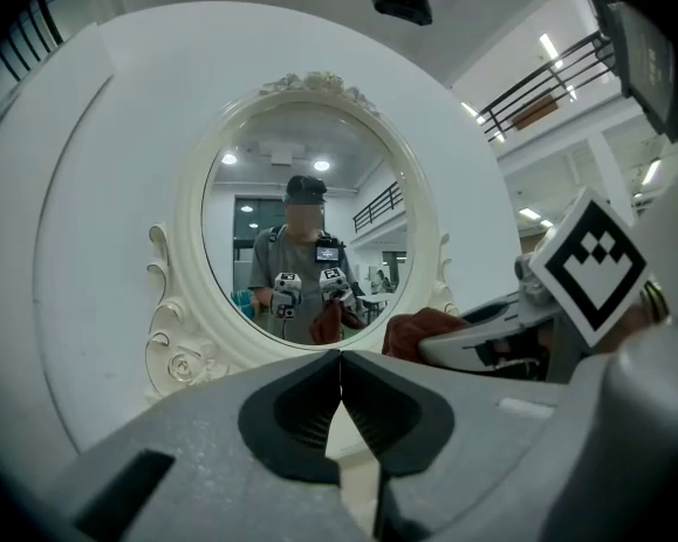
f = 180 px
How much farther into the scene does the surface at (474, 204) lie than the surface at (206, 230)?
By about 10.5 inches.
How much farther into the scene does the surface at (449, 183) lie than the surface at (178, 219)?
By about 9.9 inches.
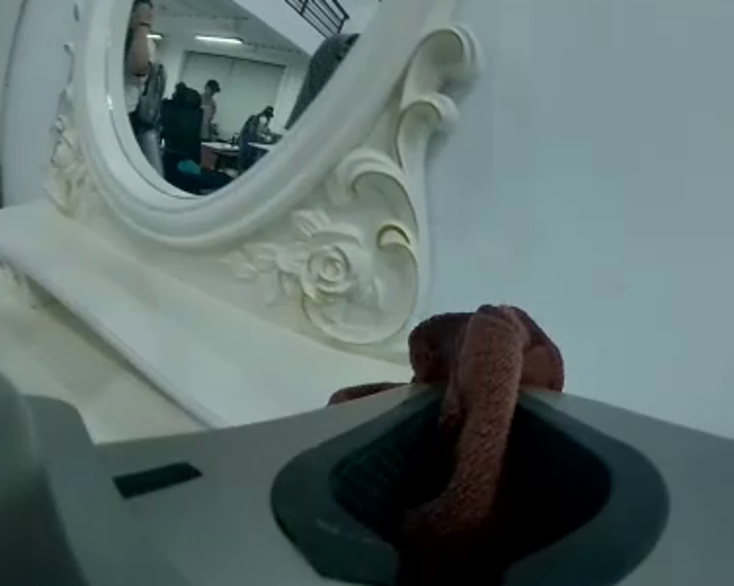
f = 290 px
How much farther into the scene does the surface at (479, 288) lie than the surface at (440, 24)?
By about 4.6 inches.
